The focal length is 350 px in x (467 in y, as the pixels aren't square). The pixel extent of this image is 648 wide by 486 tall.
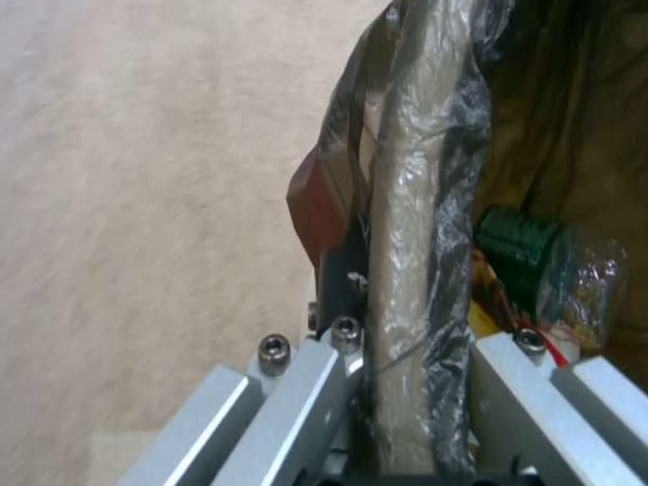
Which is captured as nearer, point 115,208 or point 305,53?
point 115,208

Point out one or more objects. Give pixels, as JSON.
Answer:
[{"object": "tiny green-labelled clear bottle", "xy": [538, 259]}]

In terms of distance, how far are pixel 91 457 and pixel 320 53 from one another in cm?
68.4

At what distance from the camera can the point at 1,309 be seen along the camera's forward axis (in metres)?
0.508

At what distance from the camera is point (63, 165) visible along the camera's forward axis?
0.630m

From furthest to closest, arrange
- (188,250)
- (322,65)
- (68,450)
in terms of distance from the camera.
(322,65) > (188,250) > (68,450)

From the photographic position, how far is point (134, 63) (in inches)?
29.57

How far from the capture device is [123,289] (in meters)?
0.524

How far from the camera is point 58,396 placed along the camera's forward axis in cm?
45.6

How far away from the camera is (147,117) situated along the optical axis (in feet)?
2.242

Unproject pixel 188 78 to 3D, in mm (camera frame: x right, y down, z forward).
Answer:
(-285, -260, 735)

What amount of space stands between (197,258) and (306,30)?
19.52 inches

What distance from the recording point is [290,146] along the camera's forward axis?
2.166ft

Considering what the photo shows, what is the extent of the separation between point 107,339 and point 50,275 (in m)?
0.135

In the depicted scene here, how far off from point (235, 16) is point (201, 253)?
0.503 meters

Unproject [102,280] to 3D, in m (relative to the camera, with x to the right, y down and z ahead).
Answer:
(-0.335, 0.043, 0.529)

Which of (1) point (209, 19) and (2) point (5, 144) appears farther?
(1) point (209, 19)

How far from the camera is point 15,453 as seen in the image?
16.79 inches
